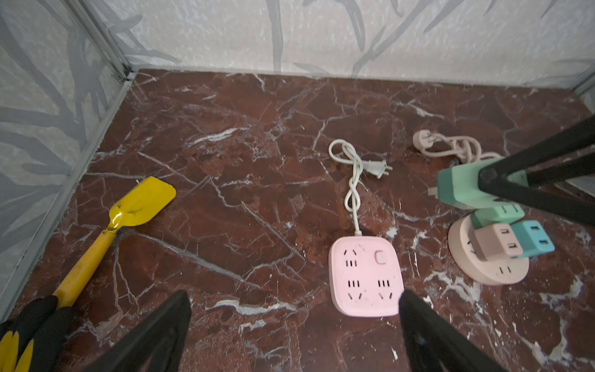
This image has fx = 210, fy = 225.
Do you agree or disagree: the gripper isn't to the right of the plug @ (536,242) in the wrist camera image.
agree

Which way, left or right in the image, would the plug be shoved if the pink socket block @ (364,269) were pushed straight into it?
right

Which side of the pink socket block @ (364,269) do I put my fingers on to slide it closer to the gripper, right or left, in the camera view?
right

